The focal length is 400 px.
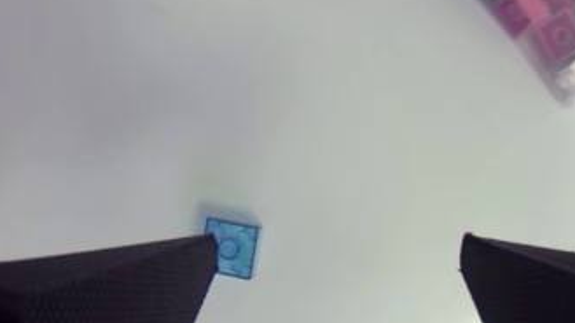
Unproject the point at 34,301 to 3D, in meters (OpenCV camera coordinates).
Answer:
(-0.035, 0.019, 0.044)

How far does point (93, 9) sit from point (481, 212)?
322mm

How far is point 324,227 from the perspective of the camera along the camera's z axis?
24.0 cm

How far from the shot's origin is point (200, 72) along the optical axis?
25.9 cm

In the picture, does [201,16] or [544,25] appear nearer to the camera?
[544,25]

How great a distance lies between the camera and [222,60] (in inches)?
10.20

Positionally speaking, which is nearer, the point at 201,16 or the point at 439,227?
the point at 439,227

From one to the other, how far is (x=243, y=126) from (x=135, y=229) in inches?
3.90

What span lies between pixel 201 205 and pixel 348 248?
0.10 m

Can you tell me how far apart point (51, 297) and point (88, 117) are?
0.799 feet

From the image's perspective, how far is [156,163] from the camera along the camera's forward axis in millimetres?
252

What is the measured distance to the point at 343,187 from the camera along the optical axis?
9.58 inches

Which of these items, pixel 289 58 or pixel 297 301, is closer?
pixel 297 301

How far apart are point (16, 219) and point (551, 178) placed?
396mm

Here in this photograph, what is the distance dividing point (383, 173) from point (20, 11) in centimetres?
33.6

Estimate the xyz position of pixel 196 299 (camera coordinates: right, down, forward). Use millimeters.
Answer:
(-24, 35, 96)

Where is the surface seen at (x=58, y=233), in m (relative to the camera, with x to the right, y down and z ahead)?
(-0.166, 0.052, 0.249)

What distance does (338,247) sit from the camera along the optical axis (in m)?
0.24

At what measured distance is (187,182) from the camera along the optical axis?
0.25 meters

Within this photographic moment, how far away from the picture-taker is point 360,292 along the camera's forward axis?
0.23 meters

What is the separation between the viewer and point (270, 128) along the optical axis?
25.1cm
